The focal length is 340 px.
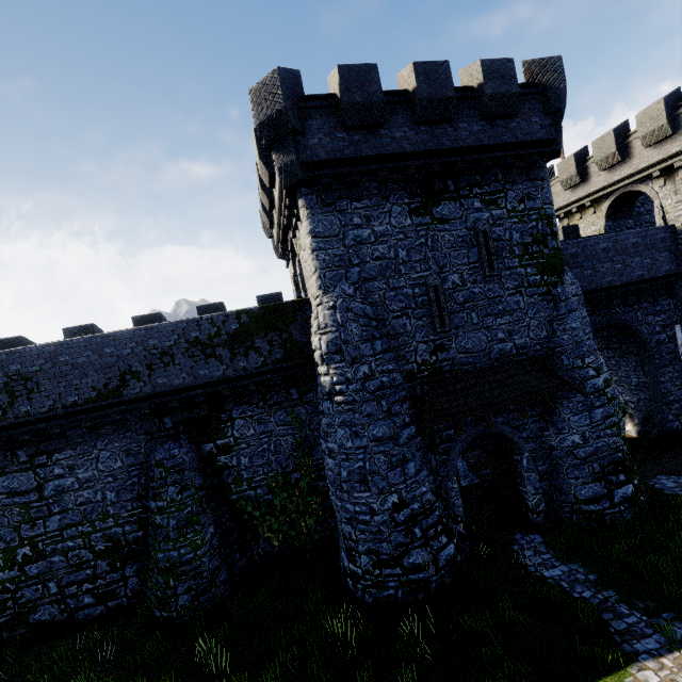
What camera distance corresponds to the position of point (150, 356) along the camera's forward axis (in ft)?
42.0

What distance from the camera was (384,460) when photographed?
35.6ft

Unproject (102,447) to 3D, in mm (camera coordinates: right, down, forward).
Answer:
(-9020, 4015, 12914)

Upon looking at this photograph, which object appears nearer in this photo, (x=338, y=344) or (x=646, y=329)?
(x=338, y=344)

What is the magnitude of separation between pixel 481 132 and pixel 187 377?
14.1m

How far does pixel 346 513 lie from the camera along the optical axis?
11.3 meters

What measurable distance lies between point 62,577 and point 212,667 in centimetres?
738

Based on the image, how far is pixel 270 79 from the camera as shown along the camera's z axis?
34.2 feet

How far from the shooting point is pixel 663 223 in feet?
60.5

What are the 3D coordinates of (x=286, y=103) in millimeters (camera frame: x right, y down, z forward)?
(-1653, -7143, 10273)

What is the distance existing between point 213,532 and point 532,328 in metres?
14.3

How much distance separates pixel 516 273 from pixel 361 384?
7435 mm

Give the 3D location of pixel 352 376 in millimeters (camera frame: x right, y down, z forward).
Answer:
(362, 1154, 11023)

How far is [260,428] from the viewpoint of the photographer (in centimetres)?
1407

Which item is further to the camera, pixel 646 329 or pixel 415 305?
pixel 646 329

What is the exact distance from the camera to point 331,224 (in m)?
11.6

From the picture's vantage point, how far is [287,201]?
40.0 ft

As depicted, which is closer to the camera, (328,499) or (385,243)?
(385,243)

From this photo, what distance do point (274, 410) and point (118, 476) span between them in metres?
6.26

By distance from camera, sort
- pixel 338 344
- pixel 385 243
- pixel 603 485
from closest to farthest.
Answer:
1. pixel 338 344
2. pixel 385 243
3. pixel 603 485

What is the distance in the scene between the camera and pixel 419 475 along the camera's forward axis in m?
11.3

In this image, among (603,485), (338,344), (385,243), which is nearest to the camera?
(338,344)

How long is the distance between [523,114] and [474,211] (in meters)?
3.93
